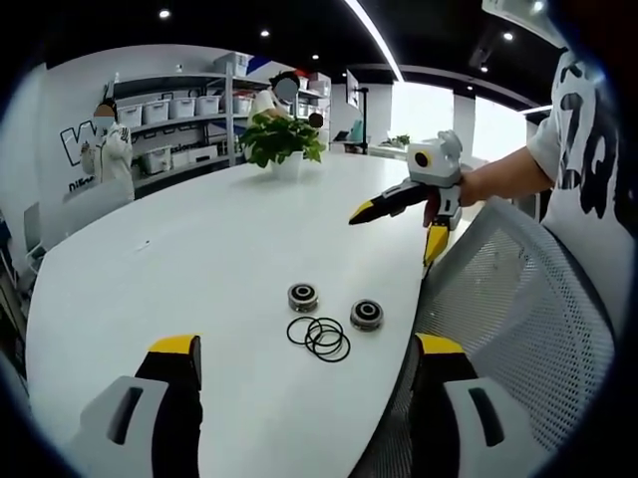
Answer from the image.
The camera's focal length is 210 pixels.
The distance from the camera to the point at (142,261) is 360 millimeters.
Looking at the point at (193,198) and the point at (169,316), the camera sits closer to the point at (169,316).
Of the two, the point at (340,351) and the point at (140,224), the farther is the point at (140,224).
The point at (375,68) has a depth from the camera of 3597 millimeters.
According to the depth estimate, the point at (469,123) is 3335 millimeters from the camera.
